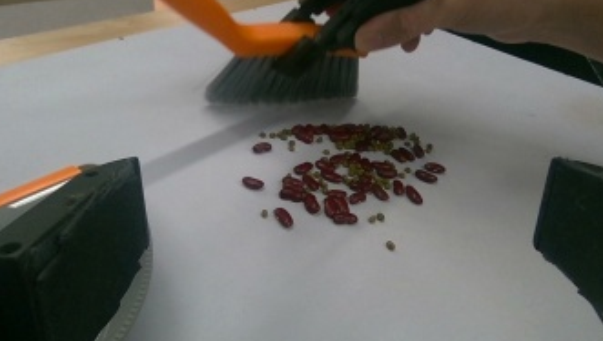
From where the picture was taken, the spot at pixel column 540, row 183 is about 0.323 meters away.
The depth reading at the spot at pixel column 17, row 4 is 1.272 meters.
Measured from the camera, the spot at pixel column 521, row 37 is 0.272 meters away.
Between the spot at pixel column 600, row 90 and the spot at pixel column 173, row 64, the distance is 0.511 meters.
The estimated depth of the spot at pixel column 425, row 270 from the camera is 0.236 meters.
